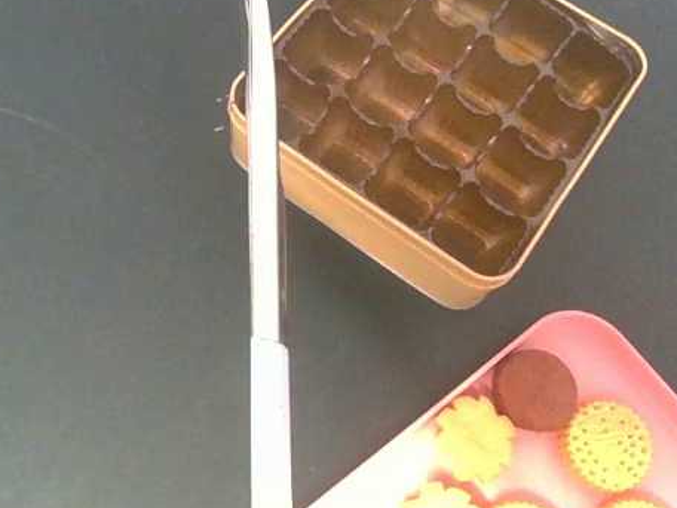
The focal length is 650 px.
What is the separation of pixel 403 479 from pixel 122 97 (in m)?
0.28

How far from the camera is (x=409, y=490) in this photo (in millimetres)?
341

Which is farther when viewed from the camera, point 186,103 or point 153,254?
point 186,103

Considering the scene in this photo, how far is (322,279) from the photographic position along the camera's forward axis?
0.38 metres

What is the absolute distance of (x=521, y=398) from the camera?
352mm

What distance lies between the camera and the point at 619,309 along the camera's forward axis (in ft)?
1.30

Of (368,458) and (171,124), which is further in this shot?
(171,124)

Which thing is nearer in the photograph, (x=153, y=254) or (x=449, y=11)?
(x=153, y=254)

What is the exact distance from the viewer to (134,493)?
12.86 inches

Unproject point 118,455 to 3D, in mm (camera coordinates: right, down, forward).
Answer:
(-118, 108, 332)

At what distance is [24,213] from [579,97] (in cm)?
33.3

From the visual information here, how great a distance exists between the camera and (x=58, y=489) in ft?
1.05

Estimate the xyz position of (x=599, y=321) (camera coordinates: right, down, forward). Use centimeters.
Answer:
(14.6, 3.8, 38.0)

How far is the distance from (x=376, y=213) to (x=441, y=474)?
143mm

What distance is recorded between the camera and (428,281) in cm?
36.7

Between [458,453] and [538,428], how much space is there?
4.5cm

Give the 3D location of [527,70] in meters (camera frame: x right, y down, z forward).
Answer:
(0.106, -0.104, 0.381)

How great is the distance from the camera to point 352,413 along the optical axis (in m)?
0.35

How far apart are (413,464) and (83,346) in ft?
0.63

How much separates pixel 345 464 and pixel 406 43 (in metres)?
0.24

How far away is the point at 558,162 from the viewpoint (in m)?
0.36
